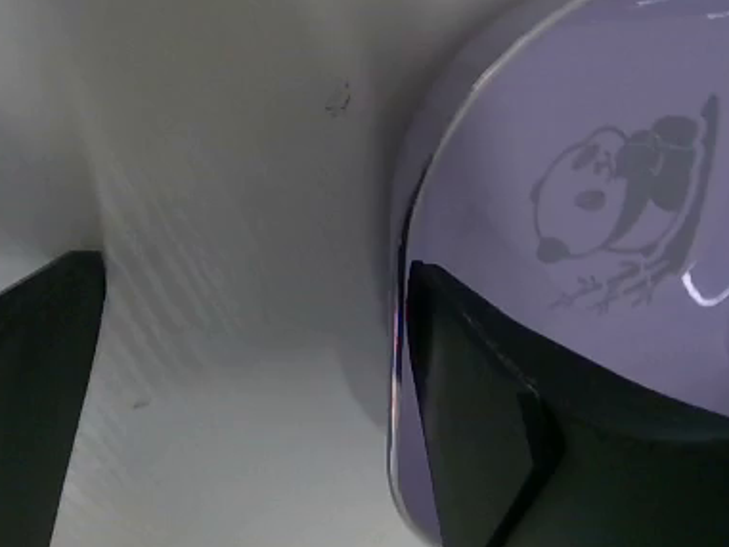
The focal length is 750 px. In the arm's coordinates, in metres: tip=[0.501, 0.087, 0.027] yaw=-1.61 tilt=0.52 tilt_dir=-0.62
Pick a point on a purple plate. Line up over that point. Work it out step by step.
Purple plate: pixel (661, 222)
Going straight down, the gripper lands at: (235, 248)
Offset right in the picture ≈ 0.099 m
Offset up in the picture ≈ -0.003 m
Picture right, in the arm's axes = (cos(yaw), sin(yaw)) = (cos(-1.61), sin(-1.61)) = (-0.039, -0.999)
Picture up, in the arm's axes = (-sin(yaw), cos(yaw)) = (0.999, -0.039)
Move = offset right × picture right + offset up × picture up = 0.099 × (-0.039, -0.999) + (-0.003) × (0.999, -0.039) = (-0.007, -0.099) m
Target = tip + move = (0.501, 0.087) + (-0.007, -0.099) = (0.494, -0.012) m
Length of the move = √((-0.007)² + (-0.099)²) = 0.099 m
Lined up already (within 0.02 m)? 0.099 ≥ 0.02, so no
